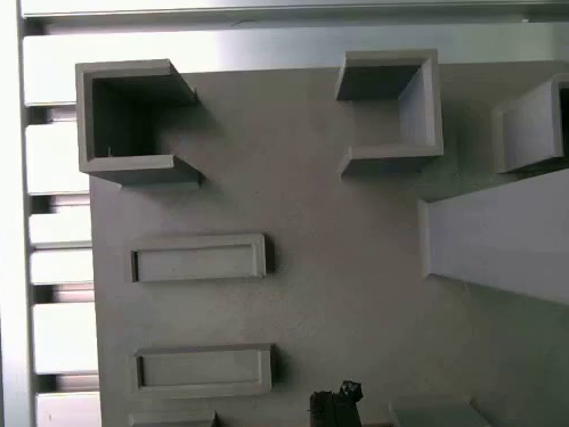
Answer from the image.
**Question:** please estimate depth for the spot at (356,368)
Use cm. Number only.
**Answer:** 19.1

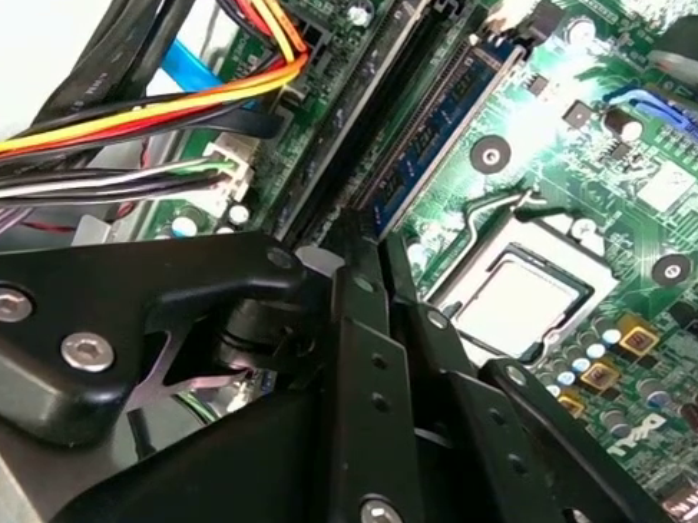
**Question:** please estimate depth for the spot at (17,144)
Use cm. Number only.
**Answer:** 11.8

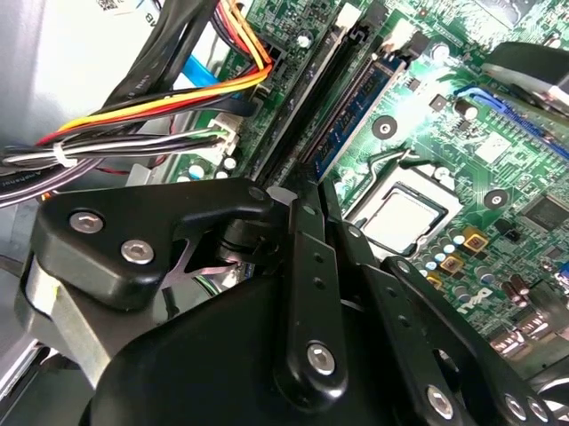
**Question:** please estimate depth for the spot at (458,272)
Use cm. Number only.
**Answer:** 21.6

